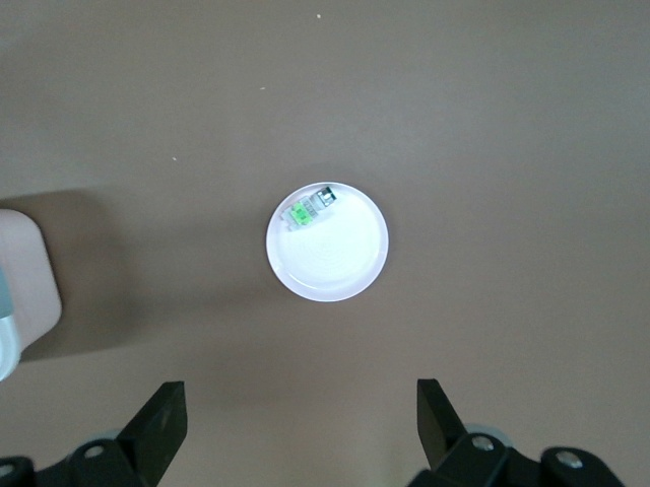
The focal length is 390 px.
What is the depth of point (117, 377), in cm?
64.1
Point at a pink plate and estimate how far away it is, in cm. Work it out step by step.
Location: (336, 258)
Opposite edges: (265, 241), (388, 241)
Size in pixels = 388 - 265 = 123 px
True size ≈ 18.7 cm
Distance from the camera = focal length × true size / size in pixels = 390 × 18.7 / 123 = 59.3 cm
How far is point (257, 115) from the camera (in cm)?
57.8
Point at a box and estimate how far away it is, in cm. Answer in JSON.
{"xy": [25, 279], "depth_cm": 52.9}
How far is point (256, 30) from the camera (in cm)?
55.8
